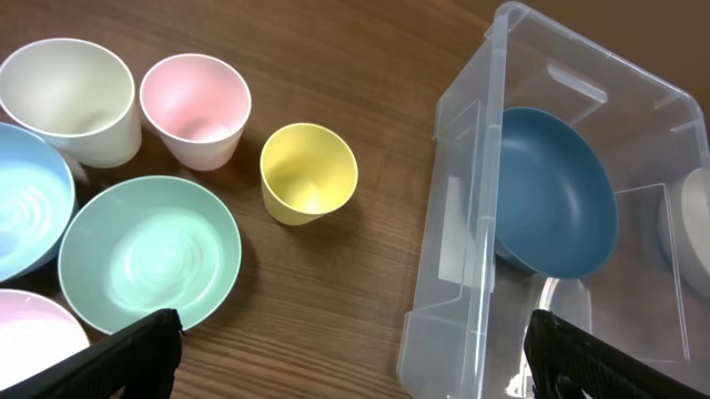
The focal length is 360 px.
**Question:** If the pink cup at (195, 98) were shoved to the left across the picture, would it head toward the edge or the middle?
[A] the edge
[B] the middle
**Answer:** [A]

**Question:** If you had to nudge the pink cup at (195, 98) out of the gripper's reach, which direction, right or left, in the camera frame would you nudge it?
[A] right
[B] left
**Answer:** [B]

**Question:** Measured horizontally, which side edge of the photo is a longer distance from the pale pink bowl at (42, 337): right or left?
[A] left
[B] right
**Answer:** [B]

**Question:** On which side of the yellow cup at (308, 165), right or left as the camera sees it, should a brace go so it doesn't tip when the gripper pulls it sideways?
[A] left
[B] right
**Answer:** [B]

